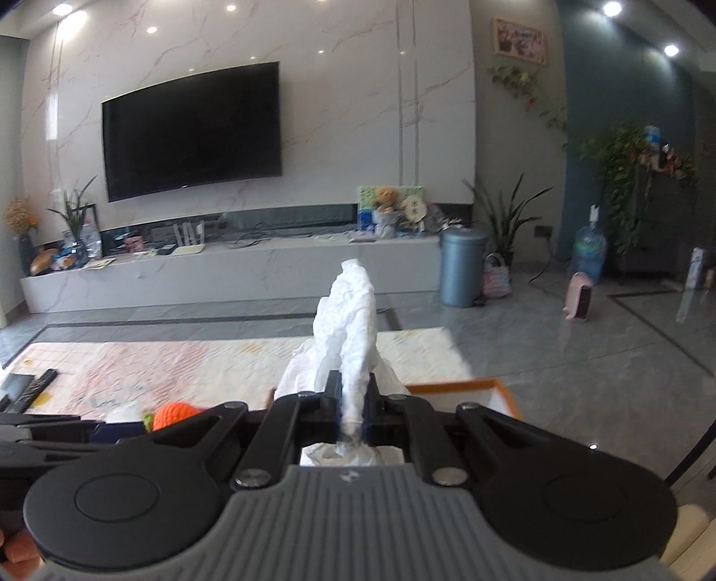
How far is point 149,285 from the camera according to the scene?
70.06 inches

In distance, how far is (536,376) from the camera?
118.5 centimetres

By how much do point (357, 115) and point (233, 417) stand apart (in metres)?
1.979

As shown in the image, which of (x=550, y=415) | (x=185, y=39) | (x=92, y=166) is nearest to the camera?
(x=550, y=415)

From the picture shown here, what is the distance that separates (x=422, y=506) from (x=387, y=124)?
6.648 ft

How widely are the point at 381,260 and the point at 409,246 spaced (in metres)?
0.170

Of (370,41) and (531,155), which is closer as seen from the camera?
(370,41)

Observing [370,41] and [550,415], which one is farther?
[370,41]

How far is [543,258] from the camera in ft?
7.185

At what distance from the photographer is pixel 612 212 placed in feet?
6.196

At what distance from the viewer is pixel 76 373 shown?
0.552 m

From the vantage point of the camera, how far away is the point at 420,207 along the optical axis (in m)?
1.916

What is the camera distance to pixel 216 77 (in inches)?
57.44

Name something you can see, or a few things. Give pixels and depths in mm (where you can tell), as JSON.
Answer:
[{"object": "crumpled white cloth", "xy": [351, 313], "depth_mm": 130}, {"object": "ball", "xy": [172, 414]}]

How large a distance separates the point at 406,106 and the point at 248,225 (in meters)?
1.191

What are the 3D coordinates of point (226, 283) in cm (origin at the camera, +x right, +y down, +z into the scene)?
(-73.0, -10.9, 182.0)

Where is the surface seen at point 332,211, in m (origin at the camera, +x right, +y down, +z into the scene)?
(-0.134, -0.544, 1.963)

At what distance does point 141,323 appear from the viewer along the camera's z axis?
1659 mm
